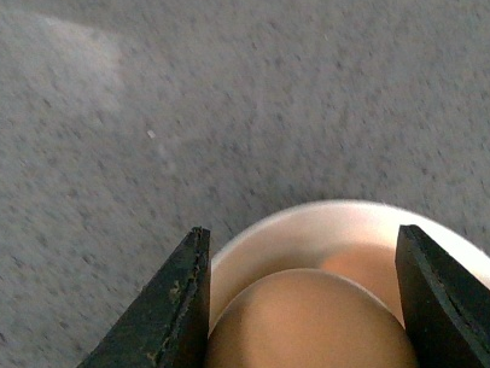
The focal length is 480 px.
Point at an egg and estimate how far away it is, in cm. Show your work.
Pixel: (304, 346)
Endpoints: (208, 343), (410, 343)
Span in the image = 410 - 208 = 202 px
Actual span ≈ 3.6 cm
Depth = focal length * actual span / span in the image = 480 * 3.6 / 202 = 8.6 cm
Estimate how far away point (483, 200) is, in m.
0.228
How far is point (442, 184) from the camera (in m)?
0.233
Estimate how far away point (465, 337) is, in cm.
7.1
